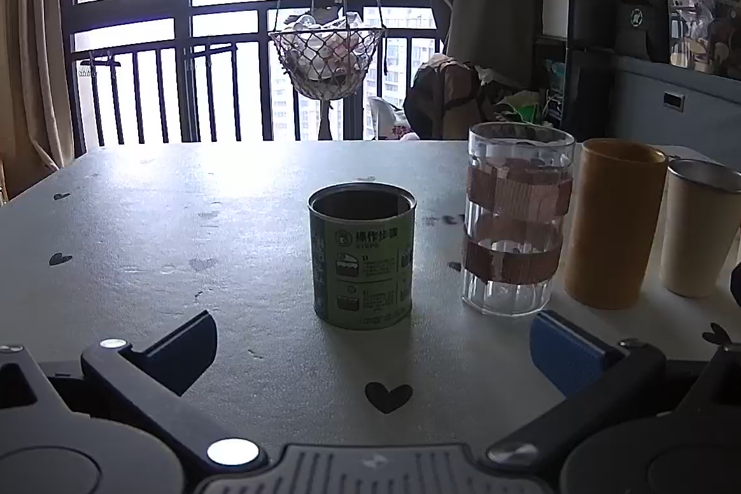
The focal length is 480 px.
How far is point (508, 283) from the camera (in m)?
0.316
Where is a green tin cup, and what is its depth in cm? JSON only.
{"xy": [362, 255], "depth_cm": 29.9}
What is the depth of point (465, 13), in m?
1.889
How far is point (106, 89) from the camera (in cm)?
211.4
